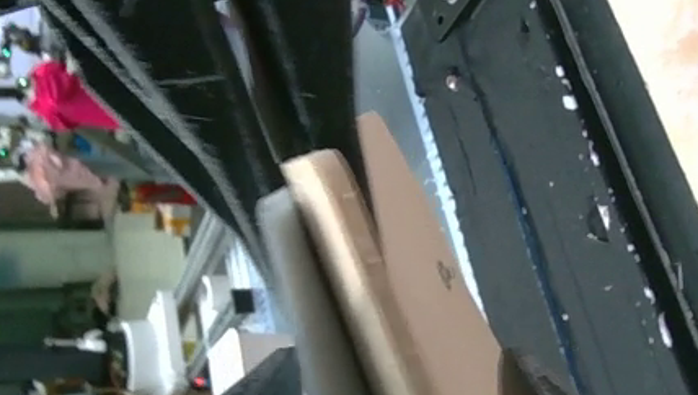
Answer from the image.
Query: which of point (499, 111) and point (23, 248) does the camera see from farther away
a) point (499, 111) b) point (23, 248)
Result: b
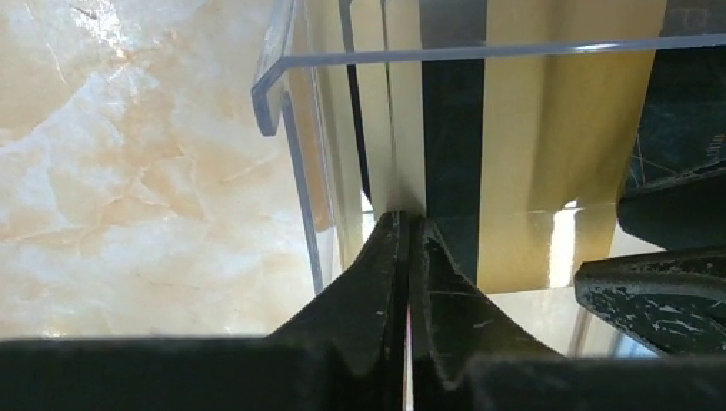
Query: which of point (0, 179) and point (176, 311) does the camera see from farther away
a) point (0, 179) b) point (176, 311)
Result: b
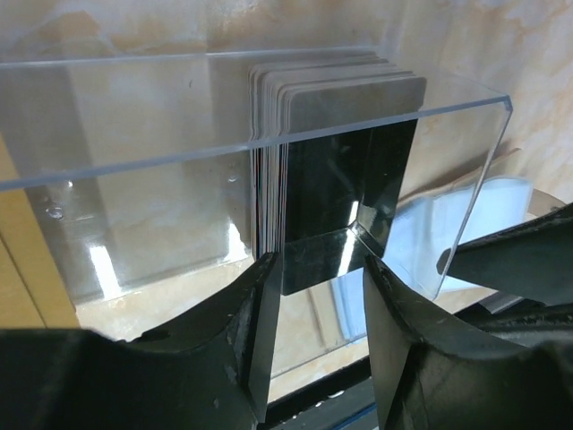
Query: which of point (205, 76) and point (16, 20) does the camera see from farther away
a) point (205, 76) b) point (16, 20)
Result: a
